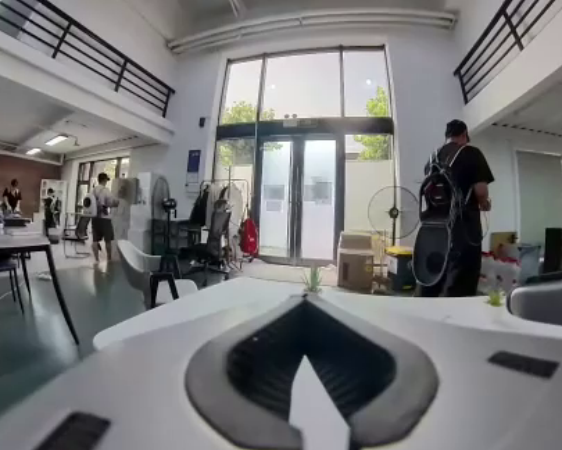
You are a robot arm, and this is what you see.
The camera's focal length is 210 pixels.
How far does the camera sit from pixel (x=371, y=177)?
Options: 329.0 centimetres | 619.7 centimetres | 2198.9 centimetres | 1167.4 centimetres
329.0 centimetres
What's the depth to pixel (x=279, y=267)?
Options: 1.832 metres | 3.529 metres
3.529 metres
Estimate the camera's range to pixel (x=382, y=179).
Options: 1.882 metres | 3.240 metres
3.240 metres
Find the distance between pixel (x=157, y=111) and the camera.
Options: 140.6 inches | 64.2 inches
140.6 inches
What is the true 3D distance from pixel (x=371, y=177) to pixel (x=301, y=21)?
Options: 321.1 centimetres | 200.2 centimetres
321.1 centimetres
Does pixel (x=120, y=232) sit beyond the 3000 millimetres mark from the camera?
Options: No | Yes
Yes
